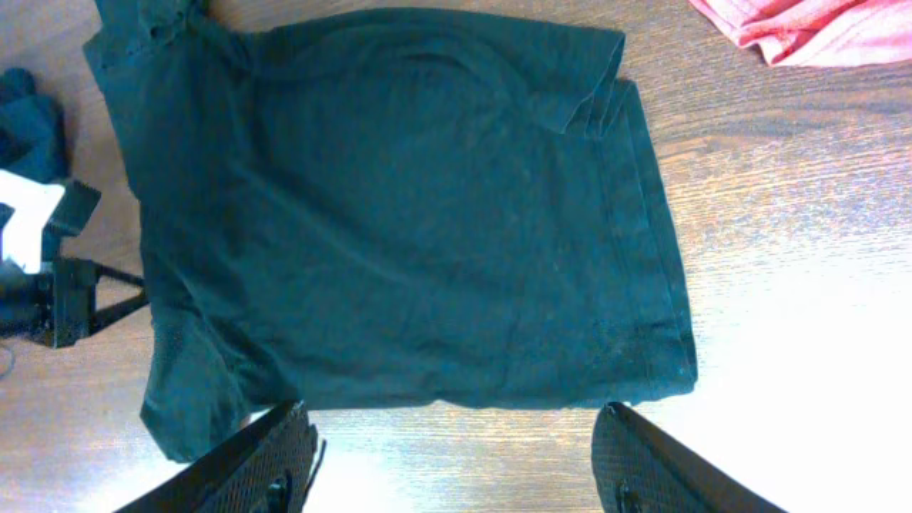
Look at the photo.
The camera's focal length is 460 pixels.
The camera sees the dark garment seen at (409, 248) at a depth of 14.0 inches.
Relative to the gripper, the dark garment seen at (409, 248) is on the left.
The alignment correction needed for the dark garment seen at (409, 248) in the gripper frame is 1.3 inches left and 2.8 inches down.
